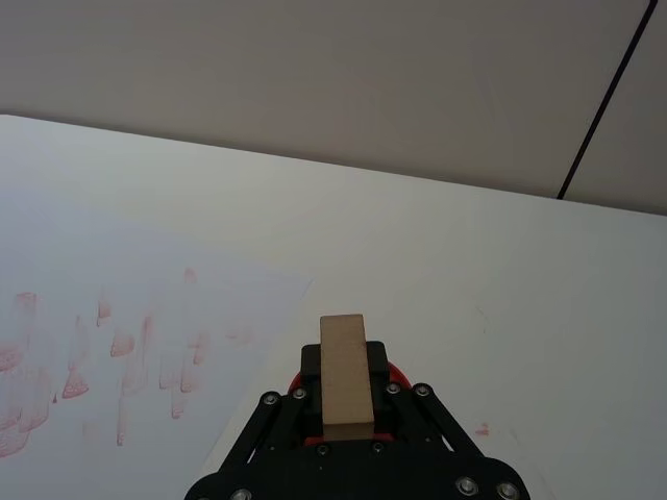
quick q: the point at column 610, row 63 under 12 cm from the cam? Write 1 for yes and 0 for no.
0
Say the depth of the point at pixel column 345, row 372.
15.1 cm.
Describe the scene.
A black gripper with visible screws holds a tan rectangular block above a white surface. On the left lies a white sheet covered in smeared reddish marks. A plain greyish background with a dark line at the upper right runs behind the surface.
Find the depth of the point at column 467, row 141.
33.4 cm.
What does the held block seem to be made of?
It seems to be made of wood.
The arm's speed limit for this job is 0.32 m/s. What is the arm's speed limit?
0.32 m/s
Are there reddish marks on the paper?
Yes, several smeared ones.
